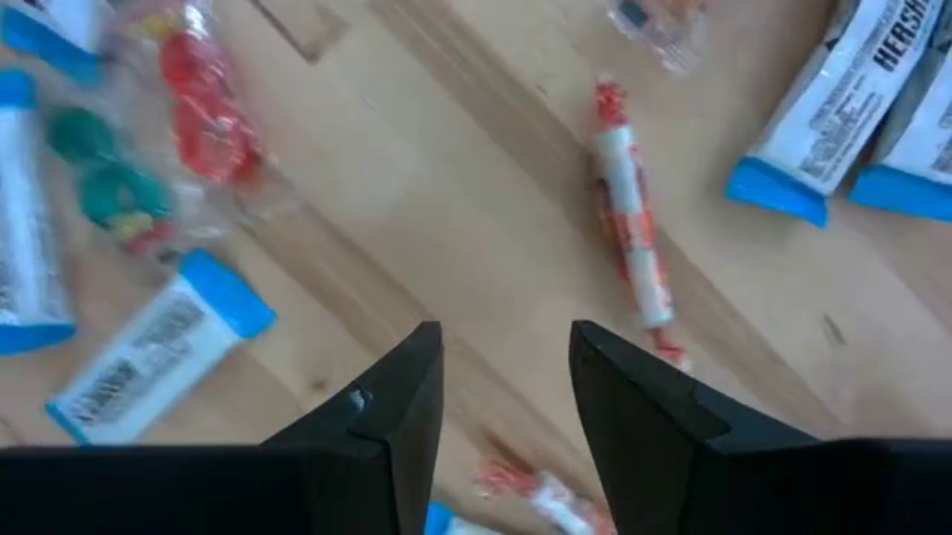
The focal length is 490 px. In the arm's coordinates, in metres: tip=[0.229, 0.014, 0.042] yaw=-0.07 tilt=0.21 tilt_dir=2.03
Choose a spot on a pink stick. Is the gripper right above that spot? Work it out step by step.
Pink stick: at (629, 223)
Where the gripper would land: (523, 291)
Offset right in the picture: about 0.031 m
Offset up in the picture: about 0.023 m
Picture right, in the arm's axes = (cos(yaw), sin(yaw)) = (cos(-0.07), sin(-0.07)) = (0.998, -0.070)
Picture up, in the arm's axes = (-sin(yaw), cos(yaw)) = (0.070, 0.998)
Move = offset right * picture right + offset up * picture up = 0.031 * (0.998, -0.070) + 0.023 * (0.070, 0.998) = (0.033, 0.021) m
Target = tip + move = (0.229, 0.014) + (0.033, 0.021) = (0.262, 0.035) m
Distance to move = sqrt(0.033^2 + 0.021^2) = 0.039 m
Lined up (within 0.02 m)? 0.039 >= 0.02, so no
